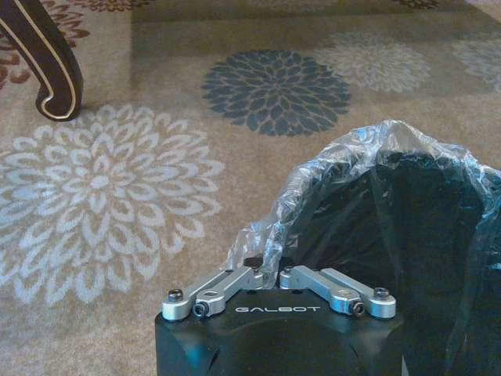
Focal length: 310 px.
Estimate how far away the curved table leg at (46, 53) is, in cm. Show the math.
Physical span ≈ 7.9 cm
Edges: (28, 63), (68, 44)
Apparent span = sqrt((68 - 28)^2 + (63 - 44)^2) = 44 px
Distance = focal length * physical span / apparent span = 310 * 7.9 / 44 = 55.7 cm
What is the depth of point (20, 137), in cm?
62.0
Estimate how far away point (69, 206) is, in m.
0.529
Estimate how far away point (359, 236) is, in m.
0.230
